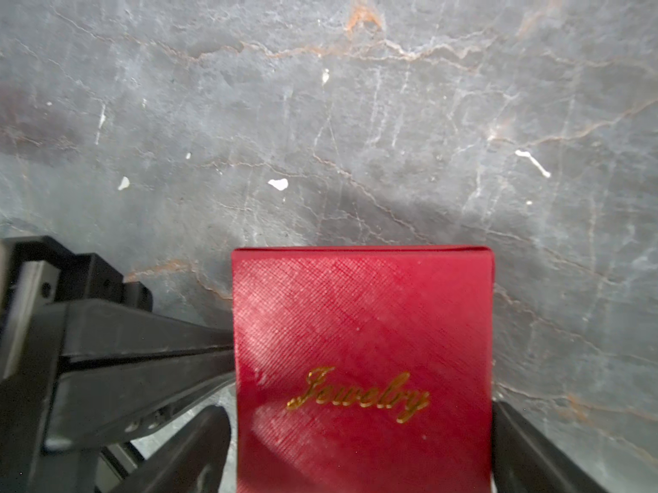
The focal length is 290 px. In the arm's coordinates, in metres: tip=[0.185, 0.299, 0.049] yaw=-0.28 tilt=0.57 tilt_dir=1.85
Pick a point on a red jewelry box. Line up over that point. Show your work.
Red jewelry box: at (362, 337)
Spot straight below the gripper: (357, 417)
Offset right in the picture ≈ 0.003 m
Offset up in the picture ≈ 0.027 m
Picture right, in the arm's axes = (cos(yaw), sin(yaw)) = (cos(-0.28), sin(-0.28)) = (0.961, -0.276)
Picture up, in the arm's axes = (-sin(yaw), cos(yaw)) = (0.276, 0.961)
Move = offset right * picture right + offset up * picture up = 0.003 * (0.961, -0.276) + 0.027 * (0.276, 0.961) = (0.010, 0.025) m
Goal = tip + move = (0.185, 0.299) + (0.010, 0.025) = (0.195, 0.324) m
Length of the move = sqrt(0.010^2 + 0.025^2) = 0.027 m
Already lined up (within 0.02 m)? 0.027 >= 0.02, so no
